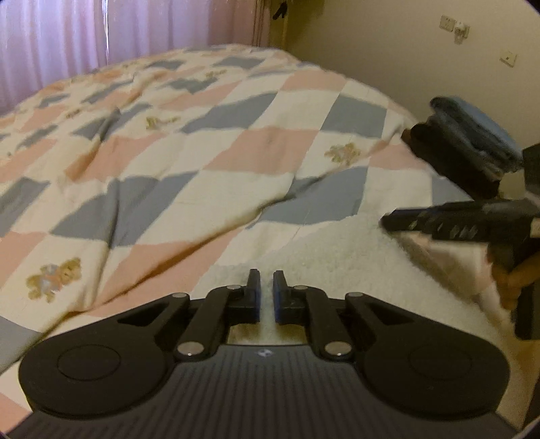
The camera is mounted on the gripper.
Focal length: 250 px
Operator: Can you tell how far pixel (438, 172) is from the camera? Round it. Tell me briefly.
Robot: 44 centimeters, roughly.
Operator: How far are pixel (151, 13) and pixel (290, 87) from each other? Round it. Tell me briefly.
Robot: Straight line: 131 centimeters.
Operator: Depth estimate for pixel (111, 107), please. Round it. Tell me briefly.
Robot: 47 centimeters from the camera.
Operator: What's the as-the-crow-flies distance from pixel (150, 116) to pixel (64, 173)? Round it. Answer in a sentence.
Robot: They're about 22 centimeters apart.
